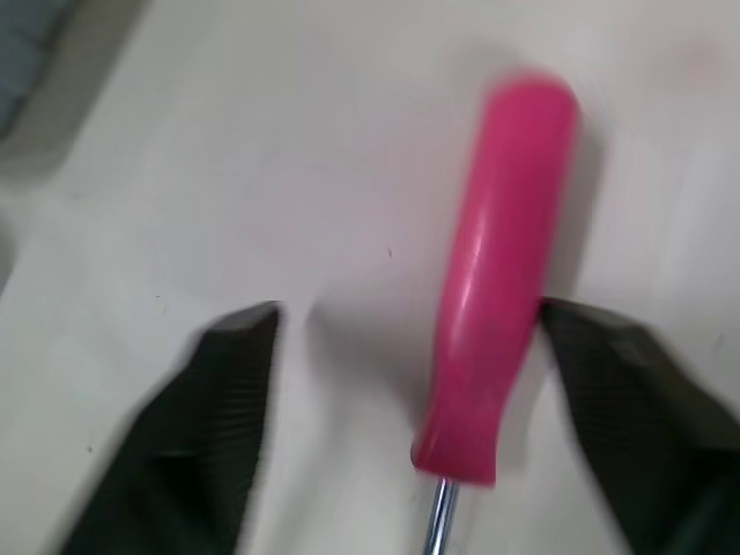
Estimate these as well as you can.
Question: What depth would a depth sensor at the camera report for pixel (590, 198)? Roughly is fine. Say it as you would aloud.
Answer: Ten centimetres.

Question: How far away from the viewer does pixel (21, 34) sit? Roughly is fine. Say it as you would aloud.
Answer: Ten centimetres.

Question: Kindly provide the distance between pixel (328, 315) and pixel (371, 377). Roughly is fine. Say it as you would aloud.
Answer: Two centimetres.

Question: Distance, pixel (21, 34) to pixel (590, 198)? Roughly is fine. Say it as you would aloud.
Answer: Fourteen centimetres.

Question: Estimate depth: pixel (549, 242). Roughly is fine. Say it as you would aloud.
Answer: Nine centimetres.

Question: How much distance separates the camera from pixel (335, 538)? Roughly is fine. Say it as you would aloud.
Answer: Ten centimetres.

